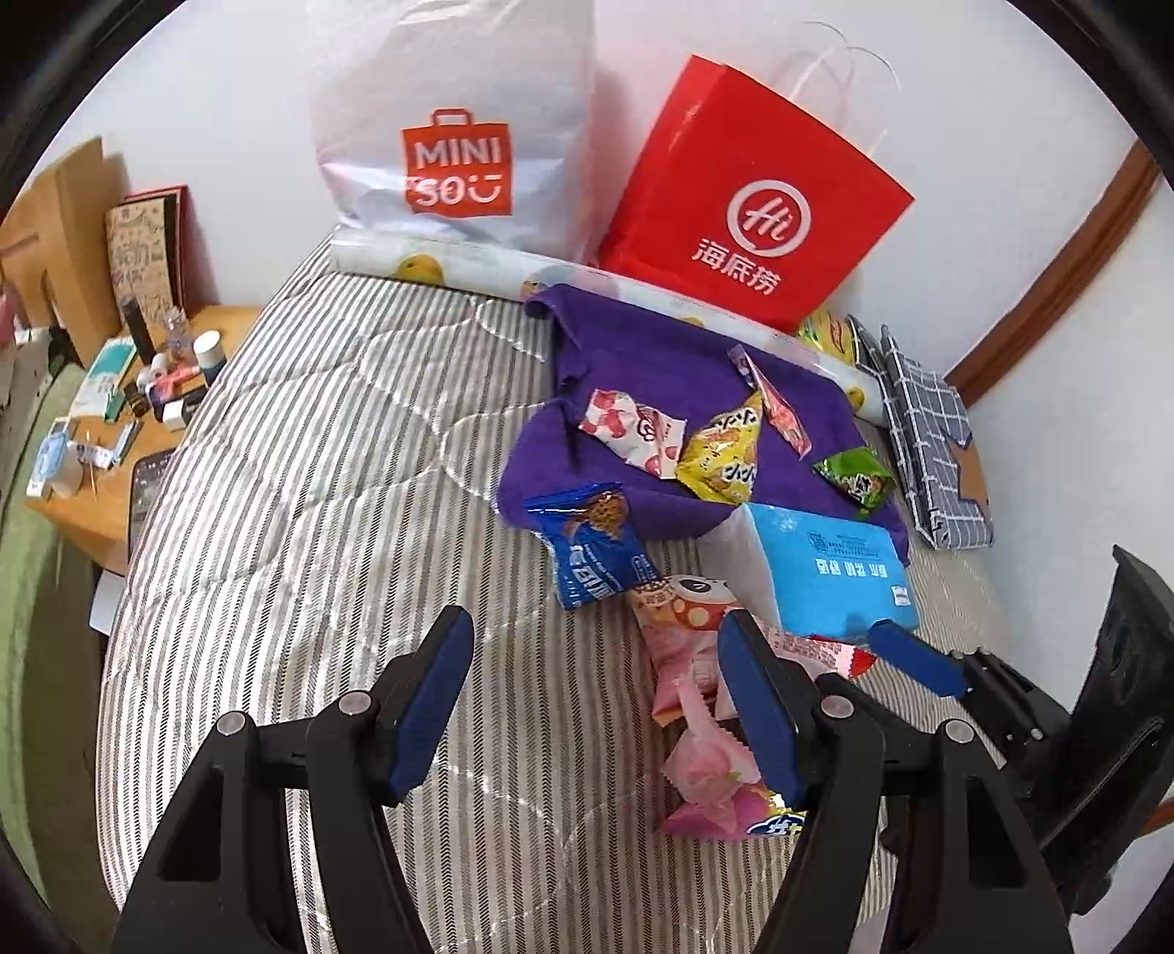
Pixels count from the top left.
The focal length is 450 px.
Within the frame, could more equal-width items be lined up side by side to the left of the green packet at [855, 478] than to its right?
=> yes
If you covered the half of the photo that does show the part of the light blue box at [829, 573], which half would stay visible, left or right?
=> left
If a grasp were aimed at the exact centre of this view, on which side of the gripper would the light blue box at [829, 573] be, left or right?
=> right
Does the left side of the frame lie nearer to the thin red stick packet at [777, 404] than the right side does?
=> no
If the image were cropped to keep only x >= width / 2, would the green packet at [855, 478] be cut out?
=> no
